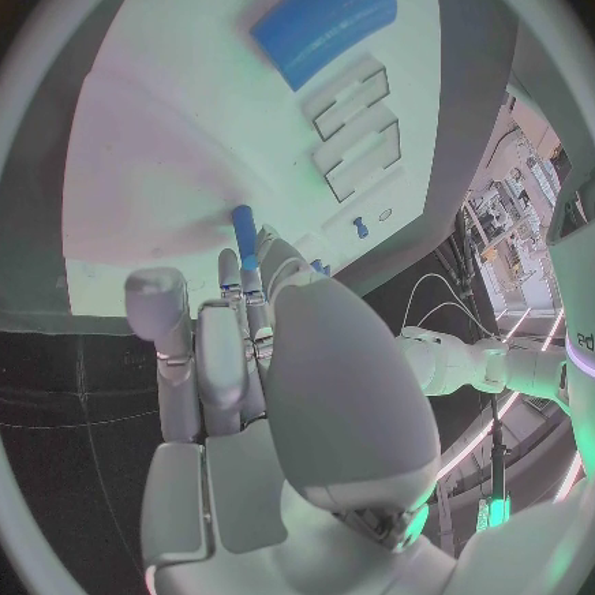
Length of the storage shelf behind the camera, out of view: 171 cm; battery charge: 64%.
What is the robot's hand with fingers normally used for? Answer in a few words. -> Grasping and handling objects
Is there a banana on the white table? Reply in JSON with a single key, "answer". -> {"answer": "no"}
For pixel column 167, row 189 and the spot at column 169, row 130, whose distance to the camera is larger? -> pixel column 167, row 189
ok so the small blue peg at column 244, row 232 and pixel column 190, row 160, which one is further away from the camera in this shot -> the small blue peg at column 244, row 232
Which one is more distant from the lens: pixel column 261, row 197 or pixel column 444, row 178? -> pixel column 444, row 178
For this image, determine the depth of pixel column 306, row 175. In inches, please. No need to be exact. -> around 6 inches
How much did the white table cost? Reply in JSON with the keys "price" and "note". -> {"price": null, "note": "The photo can't show what the table cost."}
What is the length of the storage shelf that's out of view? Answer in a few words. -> 171 cm
